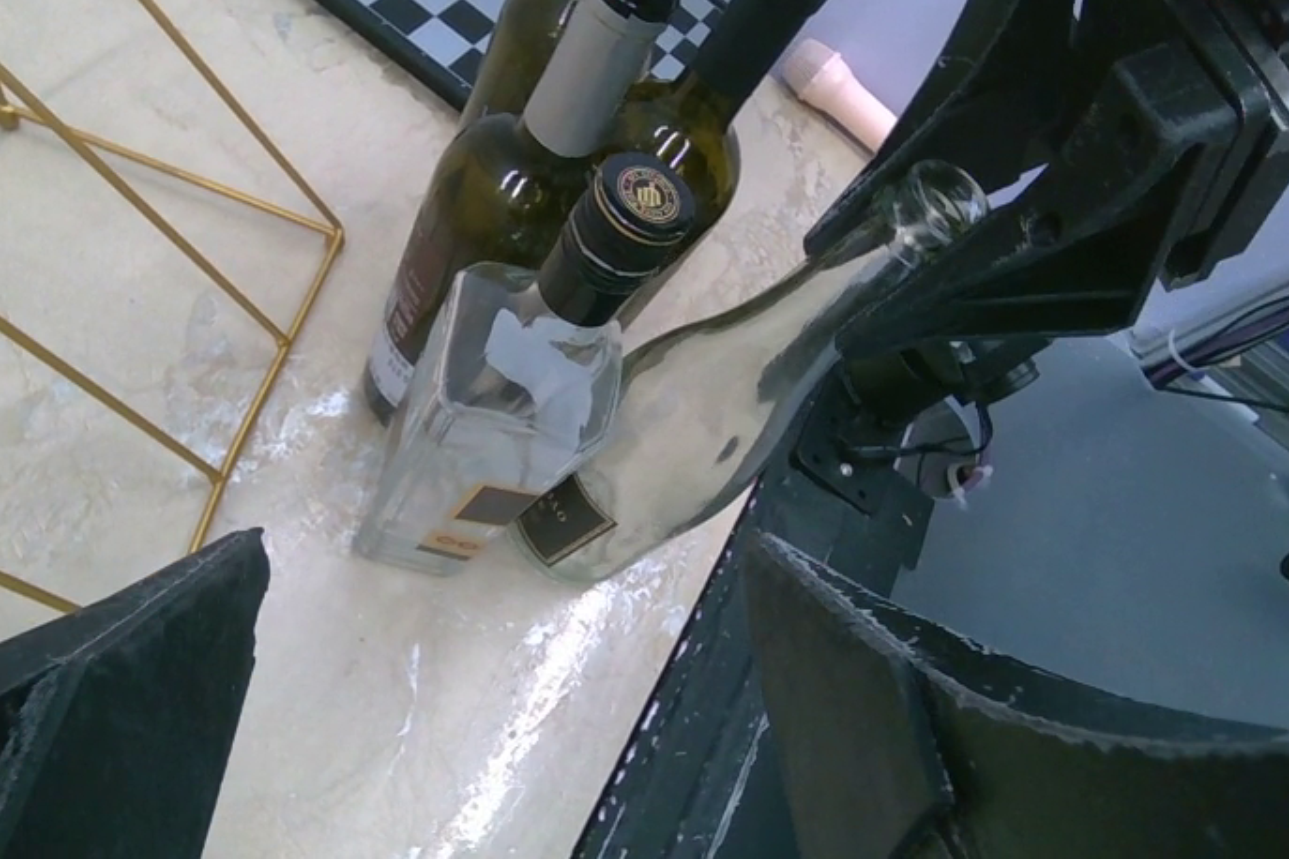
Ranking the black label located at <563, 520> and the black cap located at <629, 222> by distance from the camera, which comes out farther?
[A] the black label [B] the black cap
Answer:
A
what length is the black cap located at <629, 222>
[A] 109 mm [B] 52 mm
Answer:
B
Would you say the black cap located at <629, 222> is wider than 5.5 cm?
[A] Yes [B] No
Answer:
B
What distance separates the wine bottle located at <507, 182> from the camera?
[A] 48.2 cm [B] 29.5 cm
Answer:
B
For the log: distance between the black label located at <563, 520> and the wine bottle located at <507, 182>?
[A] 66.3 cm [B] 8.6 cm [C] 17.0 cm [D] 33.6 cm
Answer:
C
